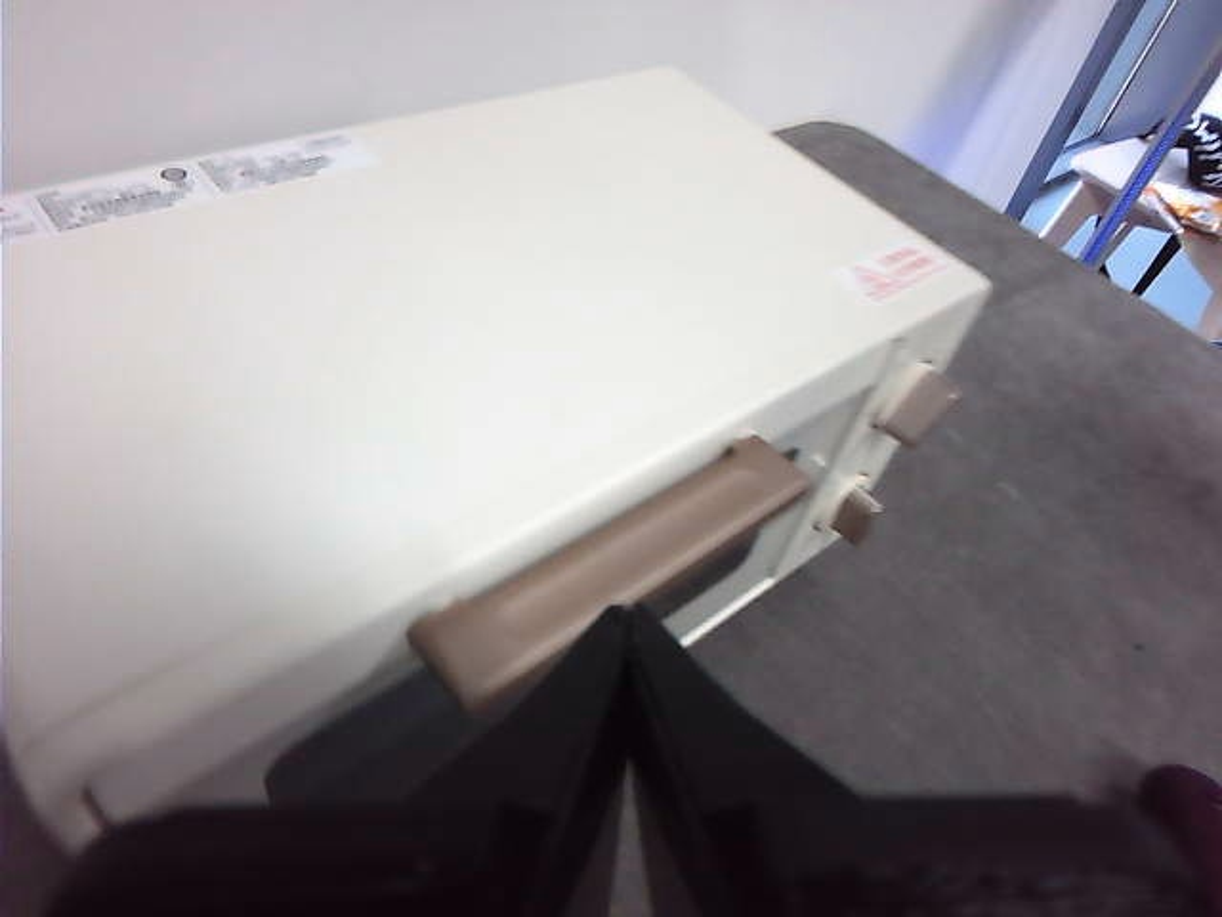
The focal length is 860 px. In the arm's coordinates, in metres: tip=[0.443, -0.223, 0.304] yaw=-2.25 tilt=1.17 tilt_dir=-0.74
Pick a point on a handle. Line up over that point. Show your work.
Handle: pixel (489, 640)
Spot straight below the gripper: (574, 874)
Error right in the image ≈ -0.022 m
Error up in the image ≈ 0.059 m
Image right, in the arm's axes = (cos(yaw), sin(yaw)) = (cos(-2.25), sin(-2.25)) = (-0.628, -0.778)
Image up, in the arm's axes = (-sin(yaw), cos(yaw)) = (0.778, -0.628)
Move = error right × image right + error up × image up = -0.022 × (-0.628, -0.778) + 0.059 × (0.778, -0.628) = (0.060, -0.020) m
New position = tip + move = (0.443, -0.223) + (0.060, -0.020) = (0.503, -0.243) m
Distance to move = √(0.060² + (-0.020)²) = 0.063 m
Lined up before moving (within 0.02 m)? 0.063 ≥ 0.02, so no
